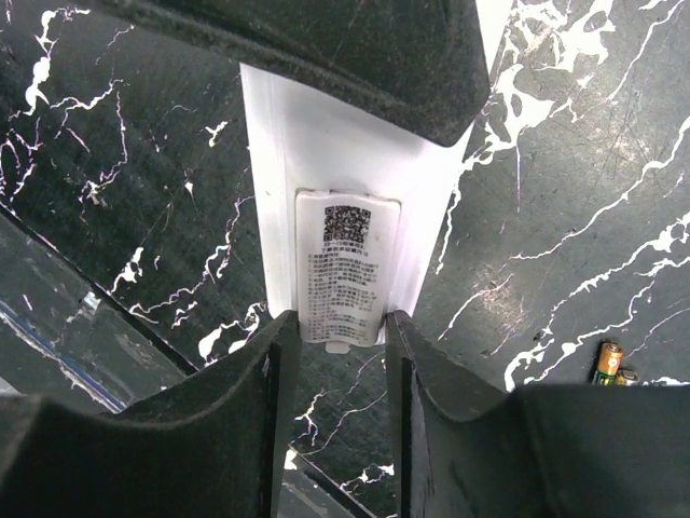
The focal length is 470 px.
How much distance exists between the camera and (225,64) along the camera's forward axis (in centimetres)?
22.9

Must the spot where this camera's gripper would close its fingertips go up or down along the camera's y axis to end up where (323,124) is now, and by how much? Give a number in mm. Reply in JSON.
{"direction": "up", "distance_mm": 47}

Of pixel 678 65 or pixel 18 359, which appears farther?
pixel 18 359

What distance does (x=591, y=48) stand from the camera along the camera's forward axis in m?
0.190

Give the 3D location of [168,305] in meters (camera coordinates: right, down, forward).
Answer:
(-0.107, 0.029, 0.290)

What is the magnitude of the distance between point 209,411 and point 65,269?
28.1 centimetres

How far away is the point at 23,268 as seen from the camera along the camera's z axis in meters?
0.310

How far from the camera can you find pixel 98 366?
0.324 meters

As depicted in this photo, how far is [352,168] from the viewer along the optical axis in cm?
11.0

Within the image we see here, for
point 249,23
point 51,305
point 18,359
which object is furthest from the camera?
point 18,359

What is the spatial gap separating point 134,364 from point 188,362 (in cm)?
4.2

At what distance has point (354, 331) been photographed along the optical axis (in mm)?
151

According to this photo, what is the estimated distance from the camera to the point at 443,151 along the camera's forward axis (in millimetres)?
110

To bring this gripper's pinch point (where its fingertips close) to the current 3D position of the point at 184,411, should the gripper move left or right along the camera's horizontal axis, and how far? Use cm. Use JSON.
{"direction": "left", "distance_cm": 2.3}

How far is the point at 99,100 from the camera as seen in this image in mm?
252

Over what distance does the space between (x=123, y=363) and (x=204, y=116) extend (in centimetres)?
17.9

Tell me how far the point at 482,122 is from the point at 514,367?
0.131 meters

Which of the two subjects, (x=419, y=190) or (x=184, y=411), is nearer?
(x=184, y=411)

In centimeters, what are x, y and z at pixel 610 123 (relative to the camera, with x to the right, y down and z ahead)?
(11.6, -5.9, 19.8)

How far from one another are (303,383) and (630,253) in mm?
193

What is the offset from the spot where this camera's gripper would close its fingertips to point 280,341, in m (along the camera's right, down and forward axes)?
(-0.015, 0.002, -0.029)

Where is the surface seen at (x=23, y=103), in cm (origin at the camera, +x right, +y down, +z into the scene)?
(-17.7, -8.6, 26.3)

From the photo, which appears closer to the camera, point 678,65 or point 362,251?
point 362,251

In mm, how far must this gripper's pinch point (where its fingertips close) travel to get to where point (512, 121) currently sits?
126

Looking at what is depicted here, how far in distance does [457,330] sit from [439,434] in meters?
0.196

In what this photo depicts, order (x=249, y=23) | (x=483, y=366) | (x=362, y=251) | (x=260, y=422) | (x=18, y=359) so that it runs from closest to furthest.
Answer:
(x=249, y=23)
(x=260, y=422)
(x=362, y=251)
(x=483, y=366)
(x=18, y=359)

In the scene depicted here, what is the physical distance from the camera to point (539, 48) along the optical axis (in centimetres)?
19.5
